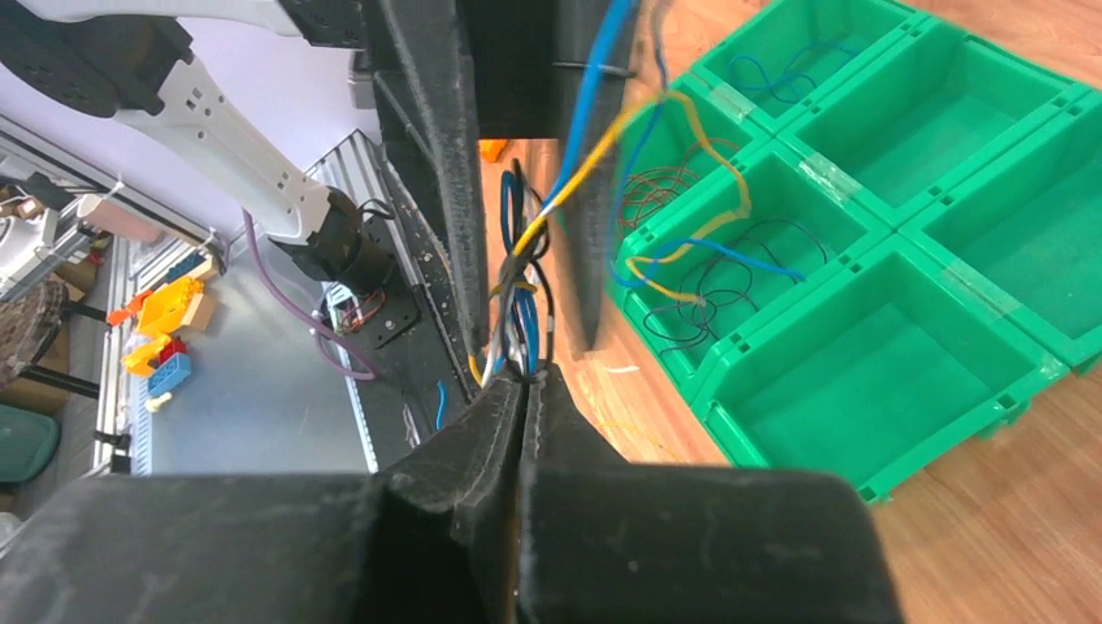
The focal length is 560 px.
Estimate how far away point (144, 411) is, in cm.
81.7
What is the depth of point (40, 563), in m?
0.031
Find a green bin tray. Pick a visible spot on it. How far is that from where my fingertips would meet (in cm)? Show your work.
Where the fingertips would meet: pixel (523, 376), depth ~ 14.9 cm
Green bin tray: pixel (885, 371), depth ~ 40.1 cm
Ahead = object depth - fingertip depth = 40.1 - 14.9 = 25.2 cm
Right of the fingertips ~ 25.2 cm
Down from the fingertips ~ 2.7 cm
Straight-line distance = sqrt(ahead**2 + right**2 + down**2) = sqrt(25.2**2 + 25.2**2 + 2.7**2) = 35.7 cm
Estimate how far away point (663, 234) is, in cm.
44.6
